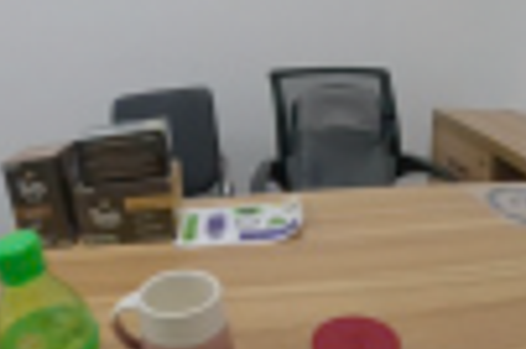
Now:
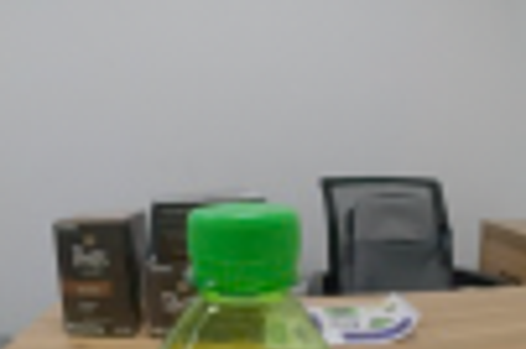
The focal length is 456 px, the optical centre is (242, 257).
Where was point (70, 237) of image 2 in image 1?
[15, 173]
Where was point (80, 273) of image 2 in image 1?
[26, 201]
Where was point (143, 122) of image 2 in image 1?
[100, 28]
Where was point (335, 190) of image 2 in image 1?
[284, 81]
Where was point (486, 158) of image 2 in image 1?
[445, 47]
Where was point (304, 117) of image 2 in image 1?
[257, 10]
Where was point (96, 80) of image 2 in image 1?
out of view
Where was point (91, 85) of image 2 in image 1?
[48, 1]
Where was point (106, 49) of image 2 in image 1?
out of view
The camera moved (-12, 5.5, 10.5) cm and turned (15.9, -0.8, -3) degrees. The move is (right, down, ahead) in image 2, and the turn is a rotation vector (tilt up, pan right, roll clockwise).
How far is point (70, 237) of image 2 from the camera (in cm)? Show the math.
Same point in image 1: (15, 173)
Lens distortion: too large to triangulate
Estimated depth ≈ 52.0 cm
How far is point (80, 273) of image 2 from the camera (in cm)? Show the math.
Same point in image 1: (26, 201)
Lens distortion: too large to triangulate
Estimated depth ≈ 53.1 cm
